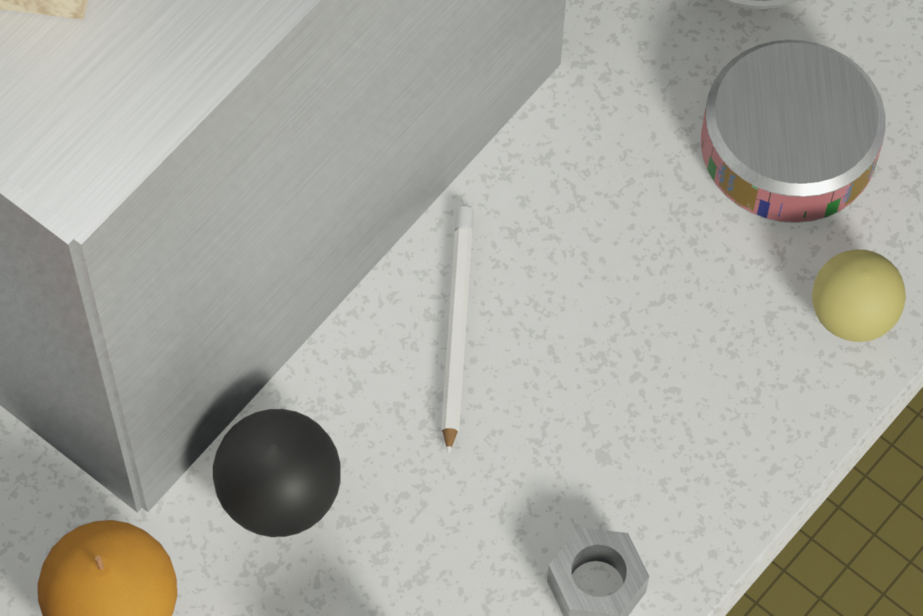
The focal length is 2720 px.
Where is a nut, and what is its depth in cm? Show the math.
Position in the image: (607, 552)
Edges: (548, 571), (646, 571)
Apparent size = 646 − 548 = 98 px
True size ≈ 4.3 cm
Distance from the camera = focal length × true size ÷ apparent size = 2720 × 4.3 ÷ 98 = 119.3 cm
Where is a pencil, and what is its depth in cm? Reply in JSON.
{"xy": [457, 324], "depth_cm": 125.9}
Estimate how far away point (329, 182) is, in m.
1.16
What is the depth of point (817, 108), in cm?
128.0
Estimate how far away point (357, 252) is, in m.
1.25
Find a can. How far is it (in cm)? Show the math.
Position in the image: (792, 130)
Edges: (775, 220), (810, 42)
Apparent size = √((810 − 775)² + (220 − 42)²) = 181 px
True size ≈ 8.8 cm
Distance from the camera = focal length × true size ÷ apparent size = 2720 × 8.8 ÷ 181 = 132.2 cm
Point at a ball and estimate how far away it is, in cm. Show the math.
Position in the image: (277, 472)
Edges: (276, 409), (276, 537)
Apparent size = 537 − 409 = 128 px
True size ≈ 5.6 cm
Distance from the camera = focal length × true size ÷ apparent size = 2720 × 5.6 ÷ 128 = 119.0 cm
